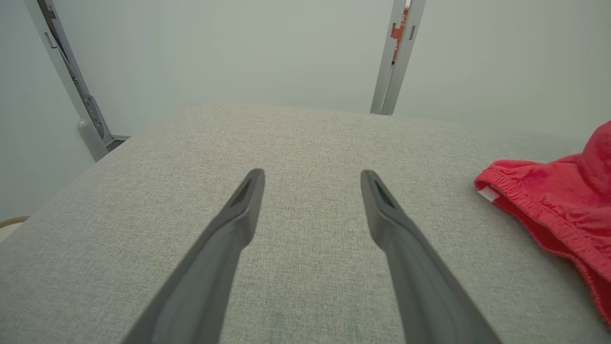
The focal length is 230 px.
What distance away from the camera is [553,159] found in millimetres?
334

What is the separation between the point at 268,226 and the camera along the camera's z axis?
0.216m

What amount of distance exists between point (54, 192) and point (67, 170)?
64 millimetres

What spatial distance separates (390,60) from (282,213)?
0.629 meters

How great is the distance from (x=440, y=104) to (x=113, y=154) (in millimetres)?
828

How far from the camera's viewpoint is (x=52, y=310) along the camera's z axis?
0.506ft

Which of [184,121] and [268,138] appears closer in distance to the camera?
[268,138]

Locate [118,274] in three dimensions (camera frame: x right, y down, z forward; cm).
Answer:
(-14.7, 8.8, 17.8)

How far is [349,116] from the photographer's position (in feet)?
1.406

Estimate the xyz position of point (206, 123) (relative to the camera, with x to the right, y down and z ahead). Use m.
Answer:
(-0.162, -0.066, 0.386)

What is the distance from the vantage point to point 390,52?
2.176ft

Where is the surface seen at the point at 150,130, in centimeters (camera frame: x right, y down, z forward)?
(-25.3, -5.3, 37.7)

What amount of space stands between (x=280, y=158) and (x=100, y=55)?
83.4cm

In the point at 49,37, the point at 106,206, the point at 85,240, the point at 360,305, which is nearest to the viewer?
the point at 360,305

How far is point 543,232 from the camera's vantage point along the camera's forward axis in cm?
20.0

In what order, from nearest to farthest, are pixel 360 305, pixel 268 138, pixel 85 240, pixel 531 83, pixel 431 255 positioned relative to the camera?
pixel 431 255 → pixel 360 305 → pixel 85 240 → pixel 268 138 → pixel 531 83

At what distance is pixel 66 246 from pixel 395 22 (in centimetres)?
76.7

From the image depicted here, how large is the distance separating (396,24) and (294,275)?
0.686 m

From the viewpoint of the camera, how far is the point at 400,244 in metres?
0.069

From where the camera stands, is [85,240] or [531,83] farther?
[531,83]

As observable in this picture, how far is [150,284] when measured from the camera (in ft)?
0.572

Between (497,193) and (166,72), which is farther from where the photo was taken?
(166,72)

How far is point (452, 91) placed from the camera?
2.312 ft
